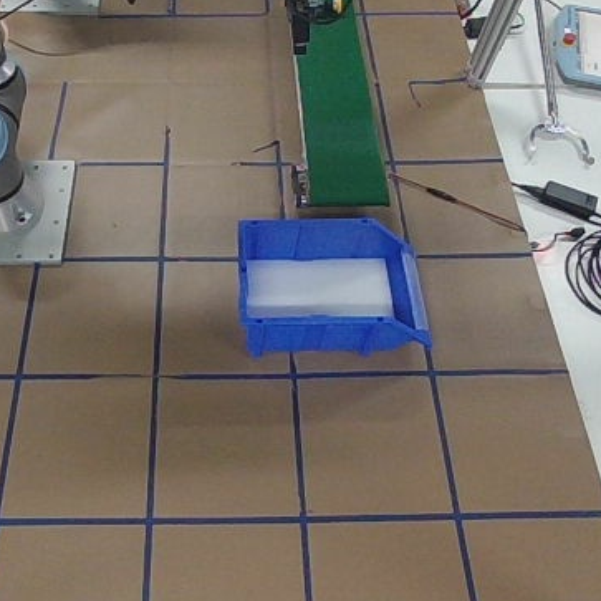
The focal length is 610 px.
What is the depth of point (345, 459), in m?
0.99
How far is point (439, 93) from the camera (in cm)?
139.4
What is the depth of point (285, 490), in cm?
96.4
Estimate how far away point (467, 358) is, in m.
1.07
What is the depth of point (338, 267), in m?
1.12
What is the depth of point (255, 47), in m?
1.48
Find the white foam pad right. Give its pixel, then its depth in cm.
(328, 285), 111.1 cm
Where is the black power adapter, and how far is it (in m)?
(555, 196), 1.315 m
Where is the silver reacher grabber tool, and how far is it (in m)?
(555, 126), 1.430 m
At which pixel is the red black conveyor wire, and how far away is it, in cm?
(441, 194), 125.1 cm
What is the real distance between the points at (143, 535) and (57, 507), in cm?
14.4
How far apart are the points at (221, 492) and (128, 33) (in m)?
1.12
